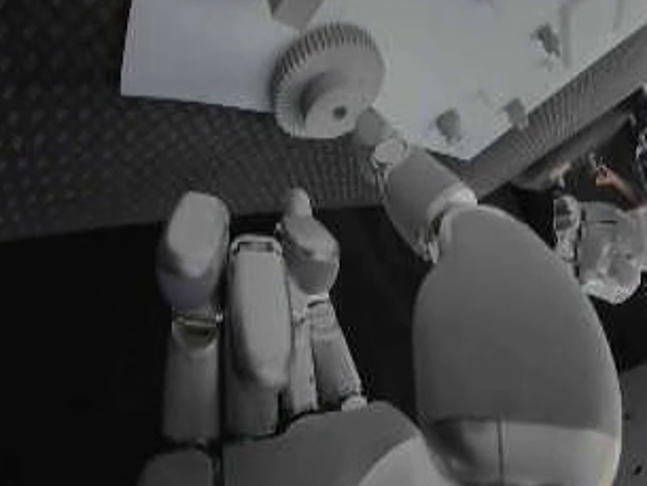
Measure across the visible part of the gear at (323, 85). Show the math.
Physical span: about 6.0 cm
Edge pixels: (281, 128), (372, 36)
Span in pixels = sqrt((372 - 281)^2 + (128 - 36)^2) = 129 px
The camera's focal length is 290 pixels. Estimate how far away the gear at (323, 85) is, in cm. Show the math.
Distance = focal length * physical span / span in pixels = 290 * 6.0 / 129 = 13.5 cm
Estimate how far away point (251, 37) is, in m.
0.11
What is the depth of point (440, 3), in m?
0.13
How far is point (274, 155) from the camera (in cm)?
19.3
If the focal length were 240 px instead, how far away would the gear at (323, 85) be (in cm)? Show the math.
Distance = focal length * physical span / span in pixels = 240 * 6.0 / 129 = 11.2 cm
